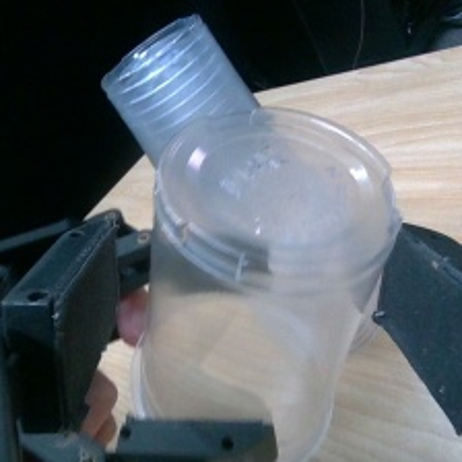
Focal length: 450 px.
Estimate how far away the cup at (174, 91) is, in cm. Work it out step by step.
Actual span ≈ 4.9 cm
Endpoints: (126, 124), (226, 56)
Span in pixels = √((226 − 126)² + (124 − 56)²) = 121 px
Depth = focal length × actual span / span in pixels = 450 × 4.9 / 121 = 18.2 cm
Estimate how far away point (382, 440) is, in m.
0.20
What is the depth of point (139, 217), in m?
0.53
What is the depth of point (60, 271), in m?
0.08
